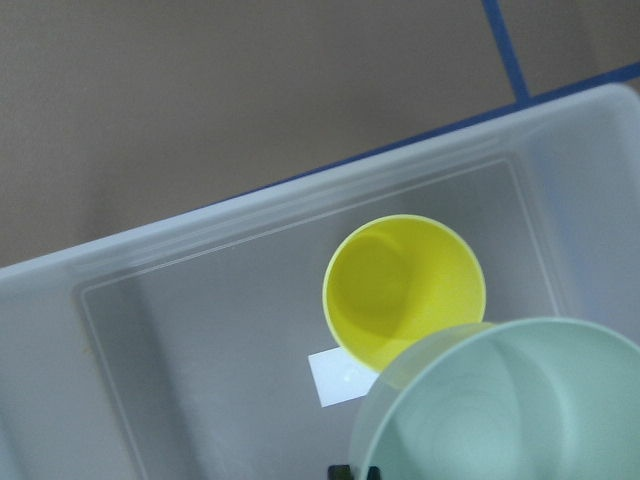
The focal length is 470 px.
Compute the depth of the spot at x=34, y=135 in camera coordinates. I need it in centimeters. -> approximately 28.4 centimetres
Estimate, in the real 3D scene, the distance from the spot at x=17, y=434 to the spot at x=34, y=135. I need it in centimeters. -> approximately 18.5 centimetres
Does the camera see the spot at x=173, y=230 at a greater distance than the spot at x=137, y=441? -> nope
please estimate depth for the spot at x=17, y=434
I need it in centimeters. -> approximately 28.6 centimetres
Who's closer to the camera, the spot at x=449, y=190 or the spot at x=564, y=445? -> the spot at x=564, y=445
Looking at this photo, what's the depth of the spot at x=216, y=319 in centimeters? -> approximately 29.3 centimetres
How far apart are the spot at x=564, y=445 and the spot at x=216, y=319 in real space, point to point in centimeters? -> approximately 19.8 centimetres
